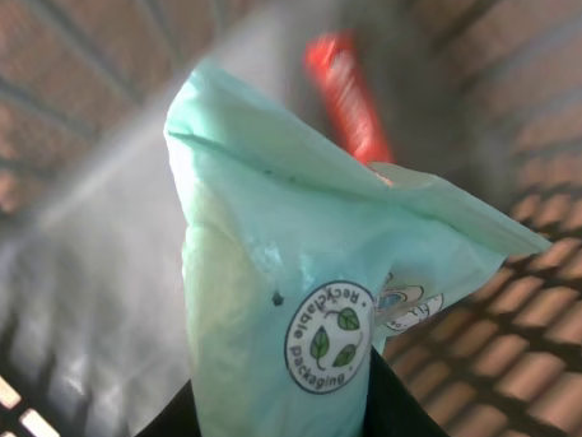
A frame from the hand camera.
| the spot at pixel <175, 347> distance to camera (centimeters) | 28.9 |
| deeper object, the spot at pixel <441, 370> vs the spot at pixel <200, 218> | spot at pixel <441, 370> |
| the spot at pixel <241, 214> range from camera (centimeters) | 7.8 |
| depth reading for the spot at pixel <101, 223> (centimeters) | 28.1 |
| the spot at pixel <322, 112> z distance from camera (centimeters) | 29.6 |
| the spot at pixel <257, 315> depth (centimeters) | 7.5 |
